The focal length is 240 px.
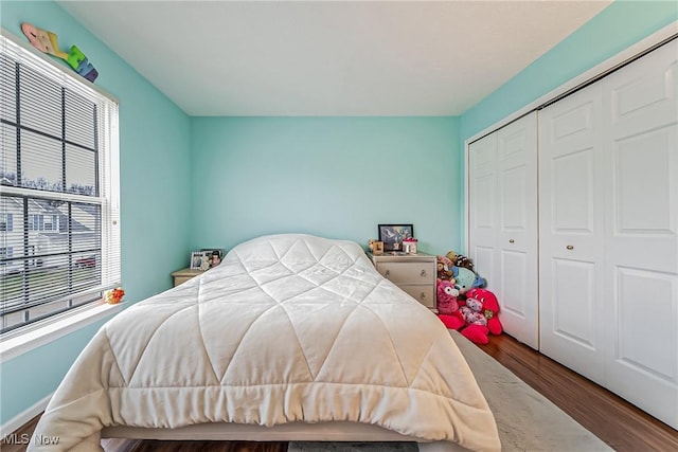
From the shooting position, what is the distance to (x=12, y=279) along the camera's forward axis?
1274mm

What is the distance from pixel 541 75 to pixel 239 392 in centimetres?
295

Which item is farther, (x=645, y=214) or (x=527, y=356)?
(x=527, y=356)

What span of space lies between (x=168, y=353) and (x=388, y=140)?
2.90 meters

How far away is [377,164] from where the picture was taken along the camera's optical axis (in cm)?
304

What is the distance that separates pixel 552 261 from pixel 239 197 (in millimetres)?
3141

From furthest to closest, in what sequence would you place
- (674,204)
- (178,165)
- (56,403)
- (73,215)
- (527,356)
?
(178,165) → (527,356) → (73,215) → (674,204) → (56,403)

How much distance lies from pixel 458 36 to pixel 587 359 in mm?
2396

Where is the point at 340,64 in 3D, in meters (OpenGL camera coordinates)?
(0.01, 1.32, -1.99)

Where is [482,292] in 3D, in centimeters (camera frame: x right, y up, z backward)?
(148, -69, -251)

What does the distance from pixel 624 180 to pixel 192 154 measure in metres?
3.84

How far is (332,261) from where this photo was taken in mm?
2521

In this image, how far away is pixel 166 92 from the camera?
2.44 metres

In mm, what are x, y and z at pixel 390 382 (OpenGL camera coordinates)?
(208, -635, -988)

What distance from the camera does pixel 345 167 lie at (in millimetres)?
3025

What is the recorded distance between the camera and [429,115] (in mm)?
3014

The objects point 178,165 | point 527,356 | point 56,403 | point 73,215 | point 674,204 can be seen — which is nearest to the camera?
point 56,403

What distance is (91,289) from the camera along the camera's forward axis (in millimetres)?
1701

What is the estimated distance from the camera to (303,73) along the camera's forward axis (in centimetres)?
212

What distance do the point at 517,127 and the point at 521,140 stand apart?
0.43ft

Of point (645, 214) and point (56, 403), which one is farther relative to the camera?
point (645, 214)

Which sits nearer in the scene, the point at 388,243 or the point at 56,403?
the point at 56,403

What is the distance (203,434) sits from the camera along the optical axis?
3.34 feet
